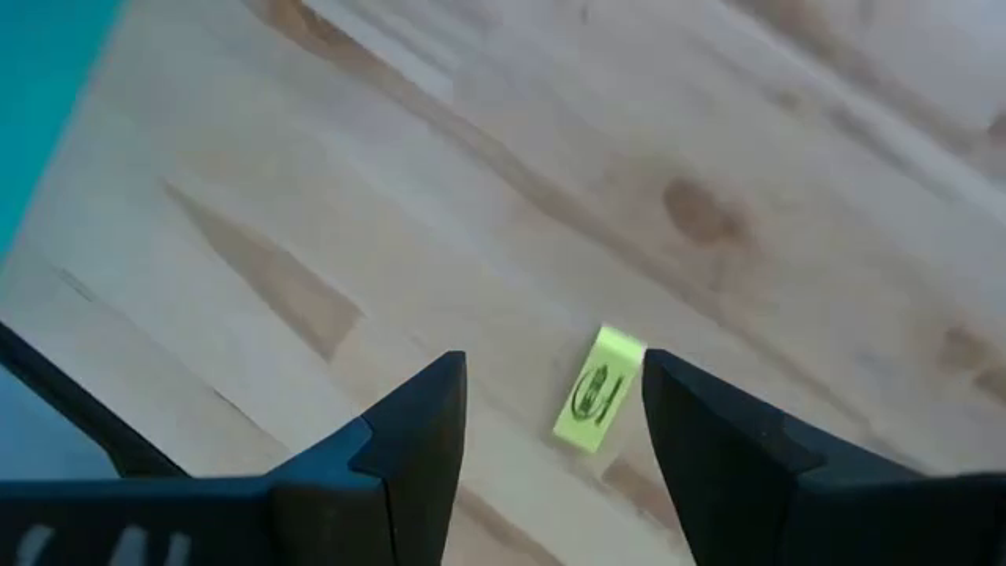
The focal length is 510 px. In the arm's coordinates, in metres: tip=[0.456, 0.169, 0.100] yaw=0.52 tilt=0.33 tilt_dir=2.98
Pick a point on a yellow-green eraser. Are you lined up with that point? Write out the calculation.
Yellow-green eraser: pixel (598, 390)
Going straight down, the gripper lands at: (604, 292)
Offset right in the picture ≈ -0.001 m
Offset up in the picture ≈ -0.041 m
Picture right, in the arm's axes = (cos(yaw), sin(yaw)) = (cos(0.52), sin(0.52)) = (0.868, 0.497)
Picture up, in the arm's axes = (-sin(yaw), cos(yaw)) = (-0.497, 0.868)
Move = offset right × picture right + offset up × picture up = -0.001 × (0.868, 0.497) + (-0.041) × (-0.497, 0.868) = (0.020, -0.036) m
Target = tip + move = (0.456, 0.169) + (0.020, -0.036) = (0.476, 0.133) m
Distance to move = √(0.020² + (-0.036)²) = 0.041 m
Lined up (within 0.02 m)? 0.041 ≥ 0.02, so no
